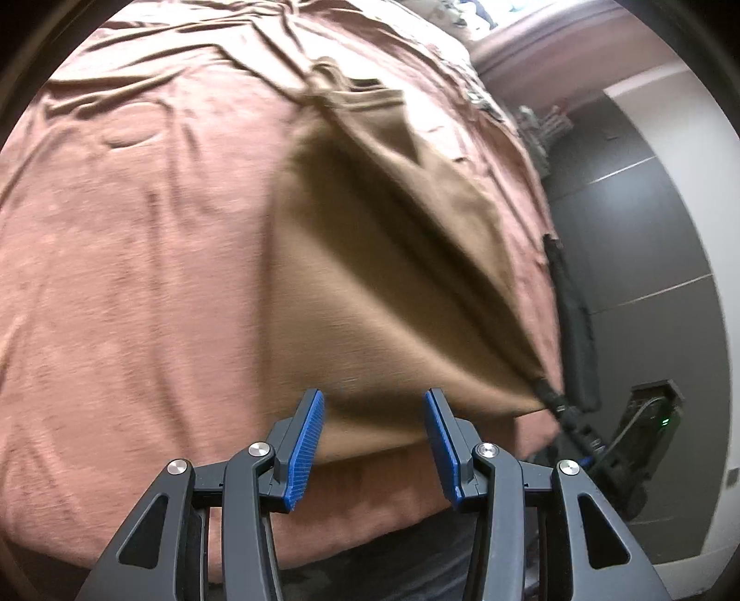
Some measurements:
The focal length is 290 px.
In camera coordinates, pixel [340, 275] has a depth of 0.16 meters.
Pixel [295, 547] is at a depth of 0.11 meters.
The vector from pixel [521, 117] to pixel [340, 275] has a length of 1.58 meters.
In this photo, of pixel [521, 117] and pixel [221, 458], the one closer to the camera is pixel [221, 458].
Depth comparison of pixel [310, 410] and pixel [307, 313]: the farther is pixel [307, 313].
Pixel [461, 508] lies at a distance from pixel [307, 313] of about 0.11 meters.
